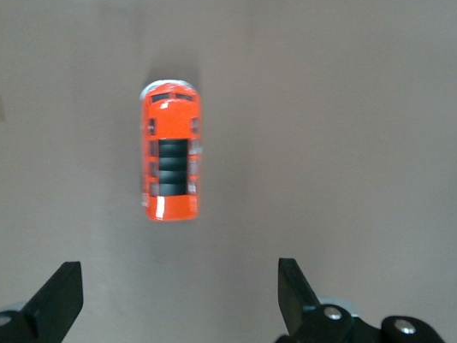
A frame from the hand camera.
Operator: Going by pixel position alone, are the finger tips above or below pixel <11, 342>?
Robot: Above.
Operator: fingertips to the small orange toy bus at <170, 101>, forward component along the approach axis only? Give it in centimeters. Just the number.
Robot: 11.6
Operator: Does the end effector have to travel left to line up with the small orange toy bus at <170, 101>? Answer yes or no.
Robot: Yes.
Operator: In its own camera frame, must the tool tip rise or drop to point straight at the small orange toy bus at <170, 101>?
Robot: up
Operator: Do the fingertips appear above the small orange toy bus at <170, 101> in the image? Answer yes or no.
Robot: No.
